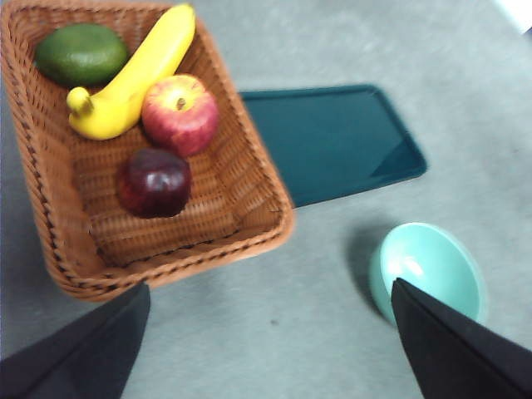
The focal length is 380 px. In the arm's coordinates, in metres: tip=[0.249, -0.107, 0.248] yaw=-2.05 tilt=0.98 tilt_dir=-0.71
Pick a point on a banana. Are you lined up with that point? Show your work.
Banana: pixel (102, 115)
Where the gripper would land if lowered straight down: (185, 387)
Gap right in the image: about -0.101 m
Gap up in the image: about 0.188 m
Image right, in the arm's axes = (cos(yaw), sin(yaw)) = (cos(-2.05), sin(-2.05)) = (-0.461, -0.887)
Image up, in the arm's axes = (-sin(yaw), cos(yaw)) = (0.887, -0.461)
Move = gap right * image right + gap up * image up = -0.101 * (-0.461, -0.887) + 0.188 * (0.887, -0.461) = (0.213, 0.003) m
Target = tip + move = (0.249, -0.107) + (0.213, 0.003) = (0.462, -0.104) m
Distance to move = sqrt(0.213^2 + 0.003^2) = 0.213 m
Lined up (within 0.02 m)? 0.213 >= 0.02, so no
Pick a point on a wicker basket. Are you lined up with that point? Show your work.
Wicker basket: pixel (100, 249)
Where the gripper would land if lowered straight down: (185, 387)
Gap right in the image: about -0.085 m
Gap up in the image: about 0.099 m
Image right, in the arm's axes = (cos(yaw), sin(yaw)) = (cos(-2.05), sin(-2.05)) = (-0.461, -0.887)
Image up, in the arm's axes = (-sin(yaw), cos(yaw)) = (0.887, -0.461)
Move = gap right * image right + gap up * image up = -0.085 * (-0.461, -0.887) + 0.099 * (0.887, -0.461) = (0.127, 0.030) m
Target = tip + move = (0.249, -0.107) + (0.127, 0.030) = (0.376, -0.077) m
Distance to move = sqrt(0.127^2 + 0.030^2) = 0.130 m
Lined up (within 0.02 m)? 0.130 >= 0.02, so no
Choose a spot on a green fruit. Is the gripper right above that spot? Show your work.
Green fruit: pixel (81, 54)
Where the gripper would land if lowered straight down: (185, 387)
Gap right in the image: about -0.135 m
Gap up in the image: about 0.259 m
Image right, in the arm's axes = (cos(yaw), sin(yaw)) = (cos(-2.05), sin(-2.05)) = (-0.461, -0.887)
Image up, in the arm's axes = (-sin(yaw), cos(yaw)) = (0.887, -0.461)
Move = gap right * image right + gap up * image up = -0.135 * (-0.461, -0.887) + 0.259 * (0.887, -0.461) = (0.292, 0.000) m
Target = tip + move = (0.249, -0.107) + (0.292, 0.000) = (0.541, -0.107) m
Distance to move = sqrt(0.292^2 + 0.000^2) = 0.292 m
Lined up (within 0.02 m)? 0.292 >= 0.02, so no
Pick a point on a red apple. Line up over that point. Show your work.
Red apple: pixel (179, 110)
Where the gripper would land if lowered straight down: (185, 387)
Gap right in the image: about -0.042 m
Gap up in the image: about 0.210 m
Image right, in the arm's axes = (cos(yaw), sin(yaw)) = (cos(-2.05), sin(-2.05)) = (-0.461, -0.887)
Image up, in the arm's axes = (-sin(yaw), cos(yaw)) = (0.887, -0.461)
Move = gap right * image right + gap up * image up = -0.042 * (-0.461, -0.887) + 0.210 * (0.887, -0.461) = (0.206, -0.060) m
Target = tip + move = (0.249, -0.107) + (0.206, -0.060) = (0.455, -0.167) m
Distance to move = sqrt(0.206^2 + (-0.060)^2) = 0.215 m
Lined up before moving (within 0.02 m)? 0.215 >= 0.02, so no
